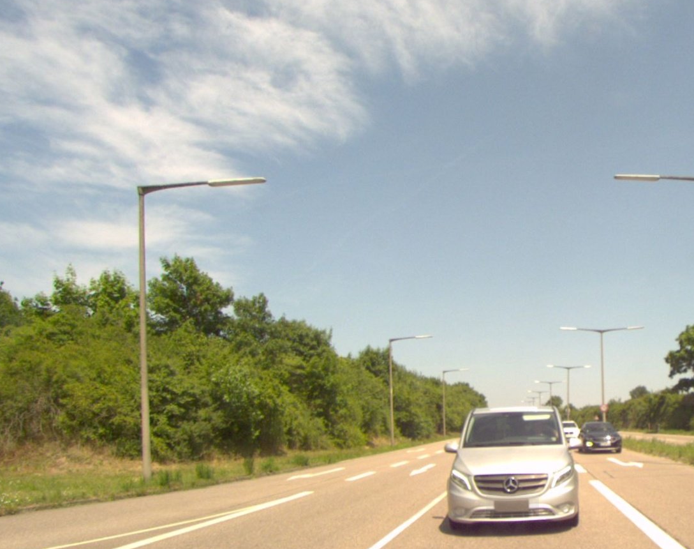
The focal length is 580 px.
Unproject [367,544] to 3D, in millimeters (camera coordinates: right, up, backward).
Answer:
(201, -3787, -8068)

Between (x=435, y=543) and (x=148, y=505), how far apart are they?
32.9 ft

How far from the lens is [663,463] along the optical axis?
1772 cm

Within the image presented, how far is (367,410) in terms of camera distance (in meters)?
46.3

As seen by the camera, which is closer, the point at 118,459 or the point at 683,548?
the point at 683,548

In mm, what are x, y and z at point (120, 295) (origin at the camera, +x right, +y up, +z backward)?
(-10382, -1529, -34379)

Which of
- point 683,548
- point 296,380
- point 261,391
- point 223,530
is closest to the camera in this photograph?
point 683,548

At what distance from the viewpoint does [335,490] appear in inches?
632

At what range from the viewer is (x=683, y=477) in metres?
13.3

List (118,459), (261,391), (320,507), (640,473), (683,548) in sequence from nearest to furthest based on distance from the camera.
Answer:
1. (683,548)
2. (320,507)
3. (640,473)
4. (118,459)
5. (261,391)

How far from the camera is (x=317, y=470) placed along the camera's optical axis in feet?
79.4

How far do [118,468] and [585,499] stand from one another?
1810 cm

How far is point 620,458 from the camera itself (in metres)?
20.8

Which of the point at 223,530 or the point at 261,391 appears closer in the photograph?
the point at 223,530

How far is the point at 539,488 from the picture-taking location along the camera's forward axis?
23.0 ft

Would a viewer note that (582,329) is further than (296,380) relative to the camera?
Yes

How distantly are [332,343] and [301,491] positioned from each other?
97.7ft

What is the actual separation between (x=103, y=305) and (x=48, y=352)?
6095 millimetres

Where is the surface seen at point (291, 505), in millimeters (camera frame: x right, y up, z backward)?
(-1291, -5191, -13562)

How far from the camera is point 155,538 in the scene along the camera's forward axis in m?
10.3

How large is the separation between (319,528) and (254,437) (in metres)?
19.3

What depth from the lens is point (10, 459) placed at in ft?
78.6

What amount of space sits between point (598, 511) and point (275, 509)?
7.11 m
